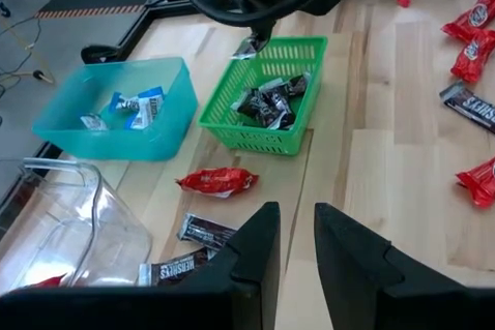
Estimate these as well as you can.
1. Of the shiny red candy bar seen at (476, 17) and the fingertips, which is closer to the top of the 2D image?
The shiny red candy bar seen at (476, 17)
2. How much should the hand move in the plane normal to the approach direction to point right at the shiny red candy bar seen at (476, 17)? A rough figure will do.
Right by 25 centimeters, up by 8 centimeters
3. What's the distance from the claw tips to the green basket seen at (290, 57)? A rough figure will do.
35 centimeters
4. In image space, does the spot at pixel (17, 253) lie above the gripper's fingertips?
No
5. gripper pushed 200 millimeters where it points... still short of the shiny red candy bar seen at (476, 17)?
Yes
